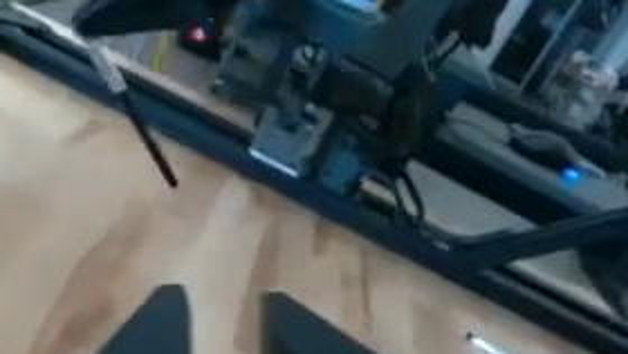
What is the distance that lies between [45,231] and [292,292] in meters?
0.182

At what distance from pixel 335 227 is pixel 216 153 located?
0.128 m

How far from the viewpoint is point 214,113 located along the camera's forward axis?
28.46 inches

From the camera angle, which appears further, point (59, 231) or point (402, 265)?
point (402, 265)

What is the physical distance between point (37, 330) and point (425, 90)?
0.413 m

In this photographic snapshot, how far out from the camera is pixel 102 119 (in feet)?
2.019

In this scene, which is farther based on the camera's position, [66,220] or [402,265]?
[402,265]

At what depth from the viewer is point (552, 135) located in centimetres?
115.1

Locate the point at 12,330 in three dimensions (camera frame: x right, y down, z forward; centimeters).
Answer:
(-14.4, 7.4, 32.7)

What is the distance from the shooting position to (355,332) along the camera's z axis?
1.690 ft

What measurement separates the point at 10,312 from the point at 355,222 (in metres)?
0.394

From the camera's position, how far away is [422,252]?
69.6 cm

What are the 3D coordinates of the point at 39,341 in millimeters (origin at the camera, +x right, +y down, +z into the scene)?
(-132, 80, 331)

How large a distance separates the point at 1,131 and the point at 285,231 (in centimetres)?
24.2

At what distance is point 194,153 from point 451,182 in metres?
0.462

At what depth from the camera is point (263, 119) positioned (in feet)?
2.429

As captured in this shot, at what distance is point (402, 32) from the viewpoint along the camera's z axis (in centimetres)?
64.2

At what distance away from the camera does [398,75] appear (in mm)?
642

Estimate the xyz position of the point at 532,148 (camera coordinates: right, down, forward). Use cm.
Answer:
(30.4, -3.9, 112.5)

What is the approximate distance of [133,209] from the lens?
19.81 inches
